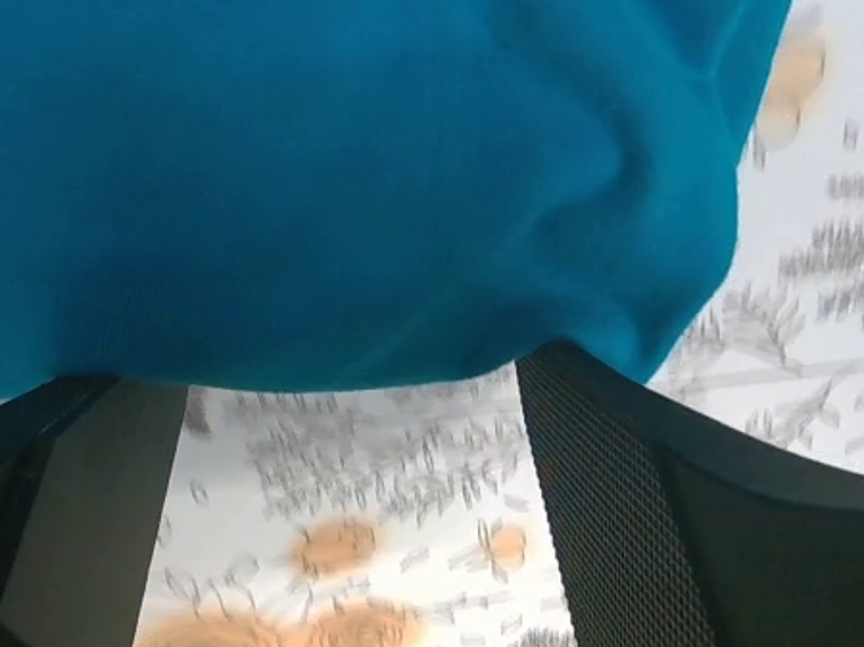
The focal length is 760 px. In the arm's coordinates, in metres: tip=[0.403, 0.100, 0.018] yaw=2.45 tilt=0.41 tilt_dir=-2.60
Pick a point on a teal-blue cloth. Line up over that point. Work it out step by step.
Teal-blue cloth: pixel (229, 81)
Spot straight below the gripper: (346, 334)
Offset right in the picture ~ -0.019 m
Offset up in the picture ~ 0.054 m
Picture right, in the arm's axes = (cos(yaw), sin(yaw)) = (cos(2.45), sin(2.45)) = (-0.770, 0.638)
Picture up, in the arm's axes = (-sin(yaw), cos(yaw)) = (-0.638, -0.770)
Move = offset right * picture right + offset up * picture up = -0.019 * (-0.770, 0.638) + 0.054 * (-0.638, -0.770) = (-0.020, -0.054) m
New position = tip + move = (0.403, 0.100) + (-0.020, -0.054) = (0.383, 0.046) m
Length of the move = sqrt((-0.020)**2 + (-0.054)**2) = 0.058 m
Lined up before the move (within 0.02 m)? 0.058 >= 0.02, so no
